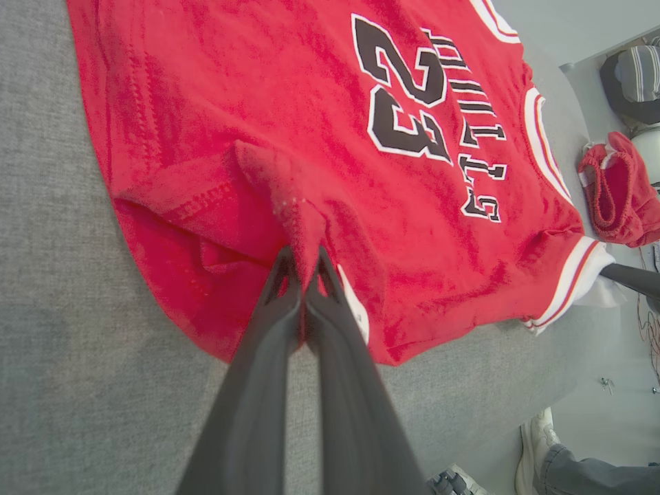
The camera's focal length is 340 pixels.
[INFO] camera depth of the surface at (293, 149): 164 mm
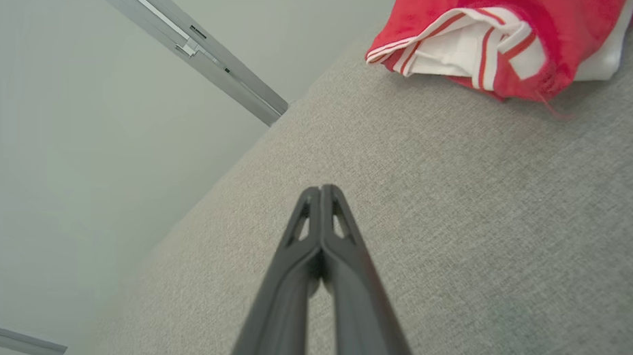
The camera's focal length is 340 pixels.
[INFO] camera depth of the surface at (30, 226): 689 mm
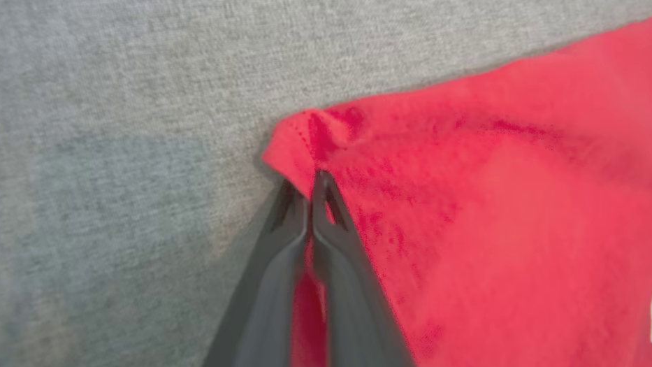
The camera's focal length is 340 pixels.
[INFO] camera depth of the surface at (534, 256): 123 mm
